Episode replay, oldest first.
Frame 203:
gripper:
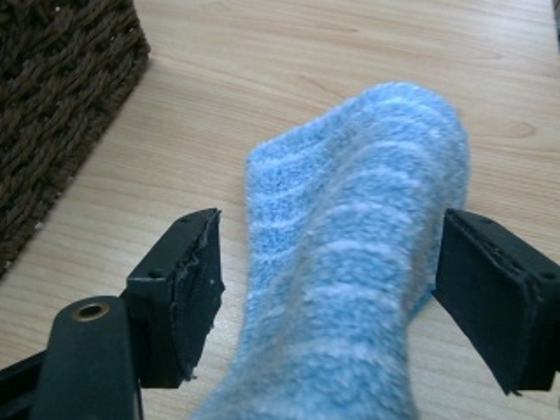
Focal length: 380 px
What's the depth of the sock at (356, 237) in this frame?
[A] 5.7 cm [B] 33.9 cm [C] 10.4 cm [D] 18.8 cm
C
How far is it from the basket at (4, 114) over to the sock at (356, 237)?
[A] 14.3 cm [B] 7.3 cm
A
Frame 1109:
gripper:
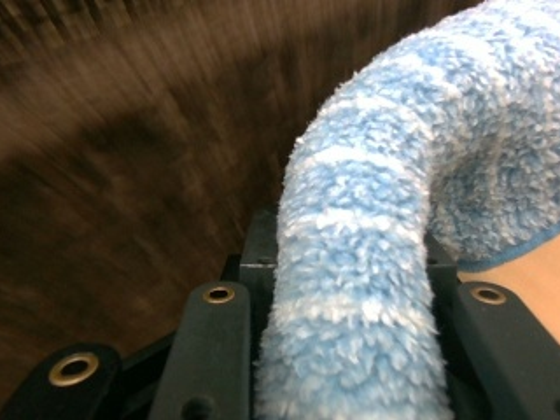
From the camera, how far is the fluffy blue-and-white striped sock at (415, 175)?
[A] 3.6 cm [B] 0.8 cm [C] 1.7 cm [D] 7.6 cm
D
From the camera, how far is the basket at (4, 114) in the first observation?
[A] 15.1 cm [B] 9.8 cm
A
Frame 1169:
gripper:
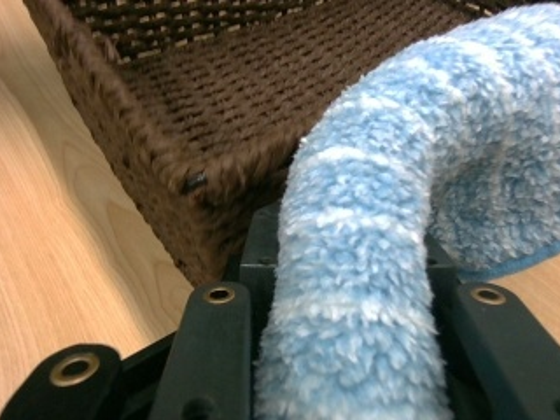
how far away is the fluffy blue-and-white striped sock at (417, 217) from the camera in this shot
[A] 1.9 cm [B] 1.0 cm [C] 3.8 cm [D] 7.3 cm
D
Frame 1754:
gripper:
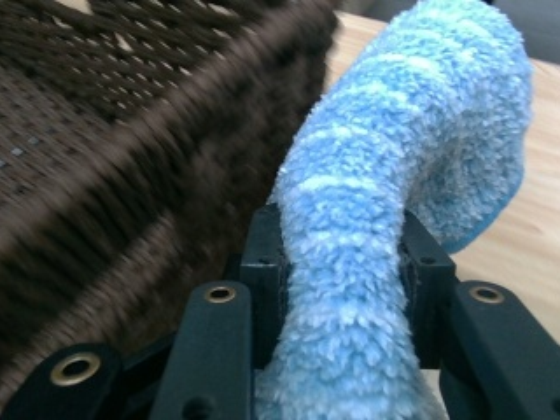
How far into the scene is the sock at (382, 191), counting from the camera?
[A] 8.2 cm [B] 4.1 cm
A
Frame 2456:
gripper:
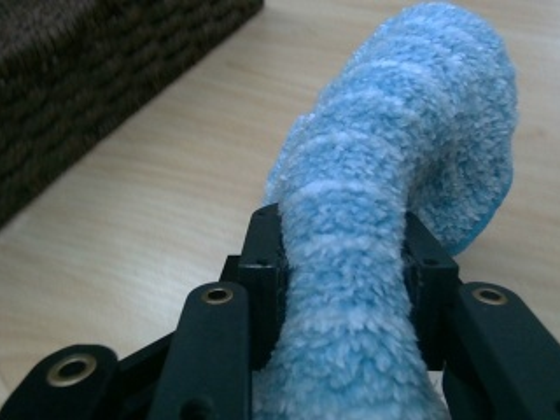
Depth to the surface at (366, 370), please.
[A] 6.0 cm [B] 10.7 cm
A
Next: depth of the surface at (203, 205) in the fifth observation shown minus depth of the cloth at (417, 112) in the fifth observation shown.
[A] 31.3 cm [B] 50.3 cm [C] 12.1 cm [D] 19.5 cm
C
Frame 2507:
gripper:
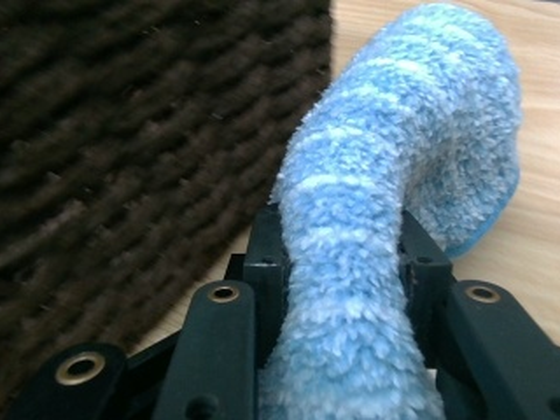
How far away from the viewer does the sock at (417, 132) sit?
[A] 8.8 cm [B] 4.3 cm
A
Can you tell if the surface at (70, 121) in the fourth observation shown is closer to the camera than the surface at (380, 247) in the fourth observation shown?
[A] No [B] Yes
A
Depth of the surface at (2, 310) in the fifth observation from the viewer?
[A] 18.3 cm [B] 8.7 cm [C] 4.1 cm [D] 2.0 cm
A
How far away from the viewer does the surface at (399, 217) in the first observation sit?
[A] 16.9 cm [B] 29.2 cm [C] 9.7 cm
C
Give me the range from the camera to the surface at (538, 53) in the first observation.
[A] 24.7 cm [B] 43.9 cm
A
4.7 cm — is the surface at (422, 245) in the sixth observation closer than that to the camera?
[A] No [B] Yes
A
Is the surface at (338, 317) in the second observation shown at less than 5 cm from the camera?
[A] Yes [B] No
B
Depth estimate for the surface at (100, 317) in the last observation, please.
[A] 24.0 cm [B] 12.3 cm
B
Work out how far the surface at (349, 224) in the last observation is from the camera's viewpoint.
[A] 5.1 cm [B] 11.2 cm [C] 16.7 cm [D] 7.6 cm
D
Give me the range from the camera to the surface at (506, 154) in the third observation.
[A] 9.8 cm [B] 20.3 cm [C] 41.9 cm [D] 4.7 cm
A
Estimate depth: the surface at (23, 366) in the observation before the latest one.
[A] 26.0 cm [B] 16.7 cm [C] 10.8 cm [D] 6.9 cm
B
